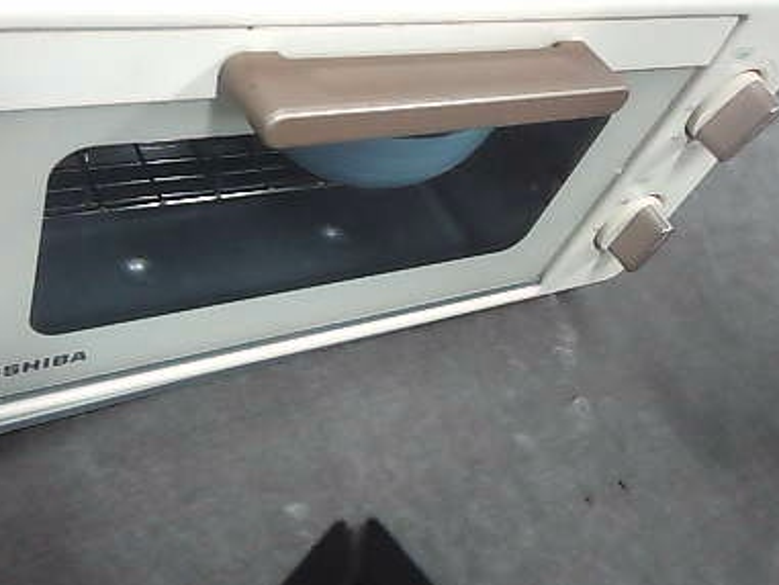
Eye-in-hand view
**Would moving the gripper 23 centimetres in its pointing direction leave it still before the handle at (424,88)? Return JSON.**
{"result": false}

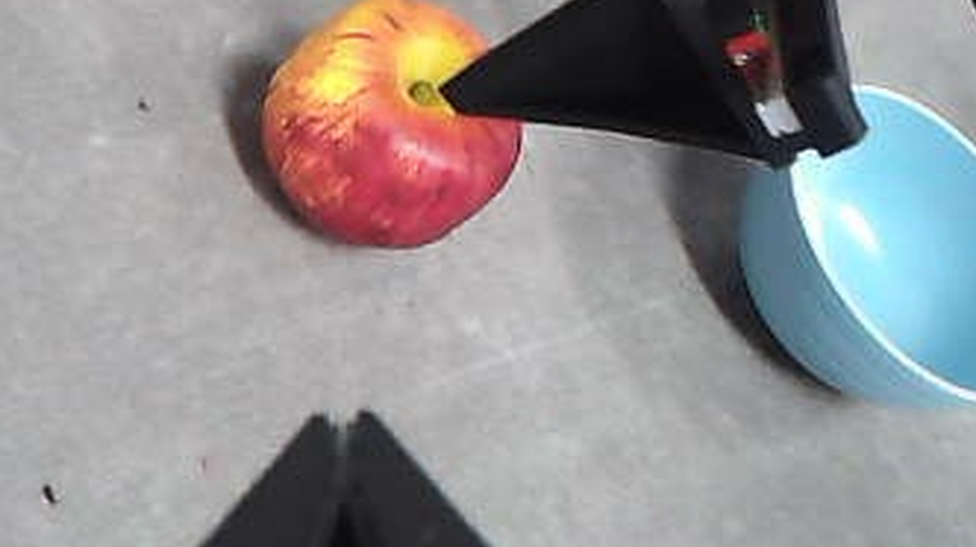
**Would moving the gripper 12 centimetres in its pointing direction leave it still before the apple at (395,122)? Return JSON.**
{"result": true}

